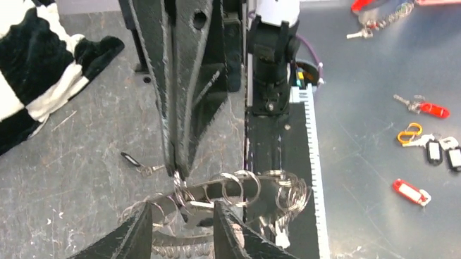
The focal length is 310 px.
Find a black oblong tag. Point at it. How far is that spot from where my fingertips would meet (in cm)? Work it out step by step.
Where the fingertips would meet: at (181, 208), depth ≈ 14.9 cm
Black oblong tag: at (455, 154), depth ≈ 50.1 cm
Ahead = object depth - fingertip depth = 50.1 - 14.9 = 35.2 cm
Right of the fingertips ≈ 45.1 cm
Down from the fingertips ≈ -4.4 cm
Straight-line distance = √(ahead² + right² + down²) = √(35.2² + 45.1² + (-4.4)²) = 57.4 cm
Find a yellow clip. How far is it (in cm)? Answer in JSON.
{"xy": [412, 133], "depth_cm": 53.4}
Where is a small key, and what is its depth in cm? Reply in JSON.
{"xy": [364, 33], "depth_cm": 66.1}
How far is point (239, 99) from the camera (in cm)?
62.8
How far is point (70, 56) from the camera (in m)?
0.650
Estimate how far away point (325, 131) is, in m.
0.565
